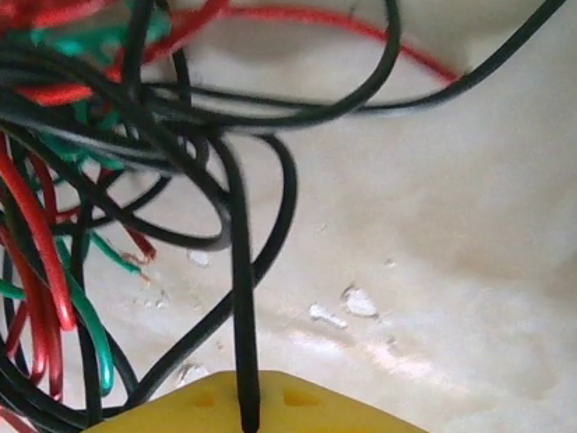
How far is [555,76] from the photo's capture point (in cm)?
12.8

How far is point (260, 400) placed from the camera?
0.260 feet

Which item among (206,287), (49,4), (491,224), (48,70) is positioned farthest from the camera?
(206,287)

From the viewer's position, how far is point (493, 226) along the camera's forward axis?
13.8cm

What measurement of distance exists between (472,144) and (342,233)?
0.039m

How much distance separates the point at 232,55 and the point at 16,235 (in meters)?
0.071

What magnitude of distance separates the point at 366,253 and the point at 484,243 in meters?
0.029

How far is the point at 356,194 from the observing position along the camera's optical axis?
5.69 inches

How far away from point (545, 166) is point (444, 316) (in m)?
0.044

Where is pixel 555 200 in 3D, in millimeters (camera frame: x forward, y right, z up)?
(134, 62, 4)

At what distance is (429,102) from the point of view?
0.439ft

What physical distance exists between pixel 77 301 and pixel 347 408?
0.070 metres

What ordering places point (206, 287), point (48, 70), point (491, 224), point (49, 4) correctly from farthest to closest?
point (206, 287), point (491, 224), point (49, 4), point (48, 70)

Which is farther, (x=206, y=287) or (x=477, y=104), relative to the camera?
(x=206, y=287)

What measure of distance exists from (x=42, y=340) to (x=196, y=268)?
0.049 m

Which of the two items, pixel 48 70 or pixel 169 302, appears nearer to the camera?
pixel 48 70

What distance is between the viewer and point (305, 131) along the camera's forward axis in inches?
5.68

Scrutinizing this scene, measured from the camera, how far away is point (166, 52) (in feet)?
0.433

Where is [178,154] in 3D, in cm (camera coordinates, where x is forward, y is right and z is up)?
(9.1, -1.9, 1.1)

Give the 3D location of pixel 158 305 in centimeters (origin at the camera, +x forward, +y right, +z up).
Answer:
(16.5, -4.0, -2.7)

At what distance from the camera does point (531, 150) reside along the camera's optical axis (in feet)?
0.435

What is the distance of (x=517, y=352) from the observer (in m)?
0.143

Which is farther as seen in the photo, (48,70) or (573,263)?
(573,263)
